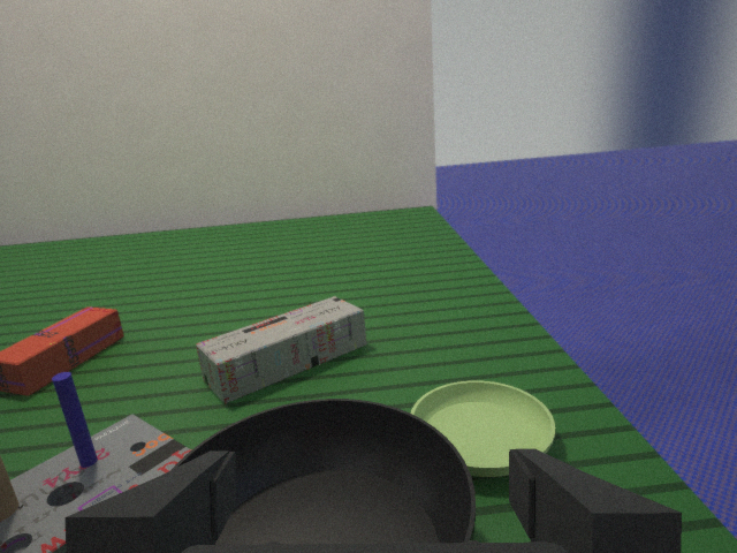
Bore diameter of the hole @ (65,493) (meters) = 0.013
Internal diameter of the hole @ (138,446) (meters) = 0.006
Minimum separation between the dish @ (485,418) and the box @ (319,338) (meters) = 0.078
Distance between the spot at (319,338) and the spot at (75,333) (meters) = 0.158
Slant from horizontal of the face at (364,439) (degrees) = 67
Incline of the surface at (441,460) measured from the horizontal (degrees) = 80
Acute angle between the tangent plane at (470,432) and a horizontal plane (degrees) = 0
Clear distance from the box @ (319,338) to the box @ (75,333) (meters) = 0.093
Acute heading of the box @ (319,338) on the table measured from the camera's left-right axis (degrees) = 37
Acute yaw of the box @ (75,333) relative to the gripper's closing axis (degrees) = 71
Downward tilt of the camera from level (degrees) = 20
